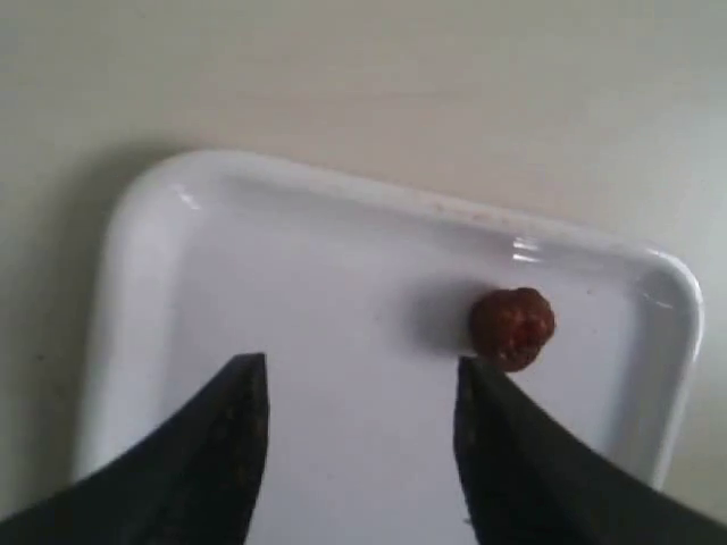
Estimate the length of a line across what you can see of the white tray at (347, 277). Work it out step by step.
Physical size ≈ 20.4 cm
Edges: (96, 314), (672, 442)
Apparent size = √((672 - 96)² + (442 - 314)²) = 590 px
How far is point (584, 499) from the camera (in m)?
0.07
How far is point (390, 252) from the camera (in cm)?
17.2
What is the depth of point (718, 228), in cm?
20.3
